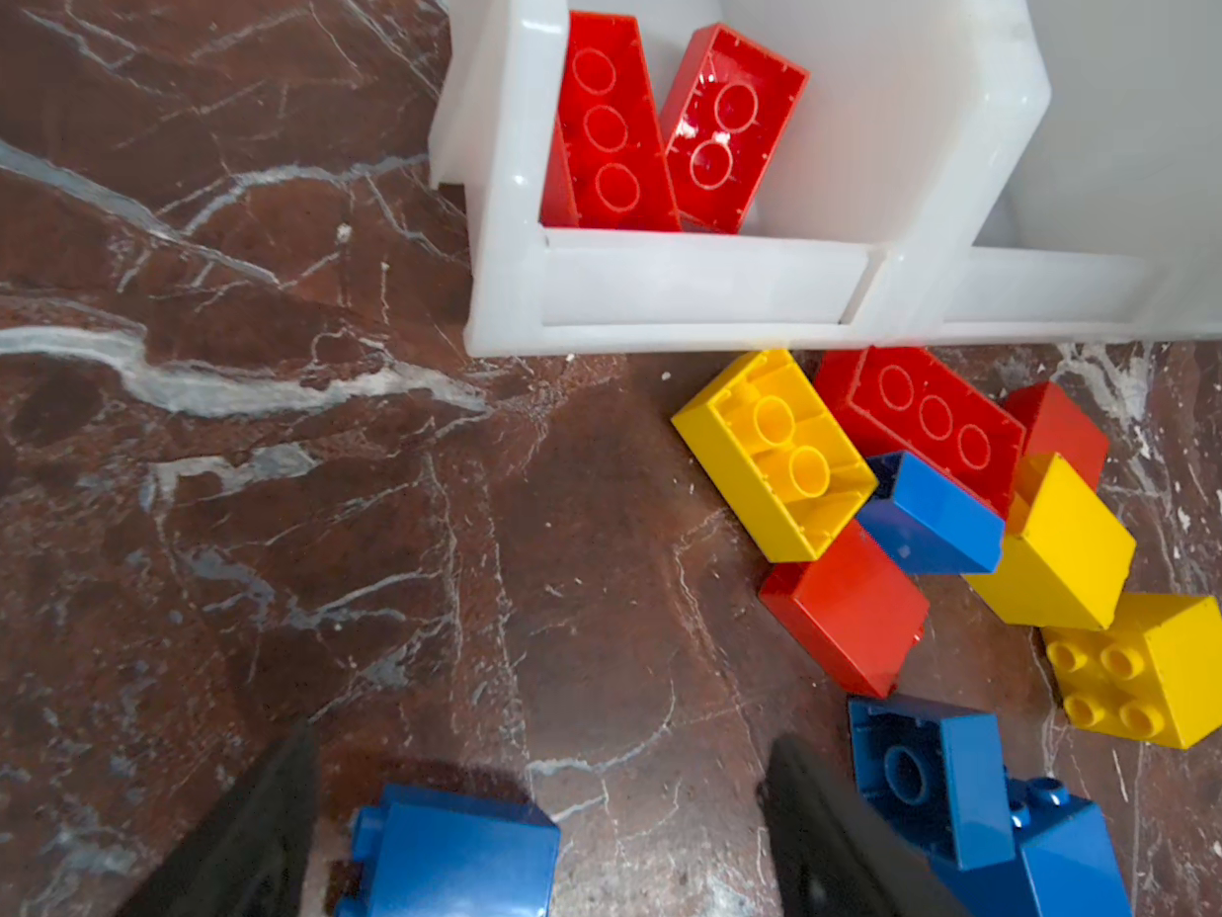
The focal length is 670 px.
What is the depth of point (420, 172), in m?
0.187
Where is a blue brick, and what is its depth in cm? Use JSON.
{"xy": [451, 893], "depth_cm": 13.8}
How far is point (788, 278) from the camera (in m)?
0.170
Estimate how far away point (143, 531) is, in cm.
14.6
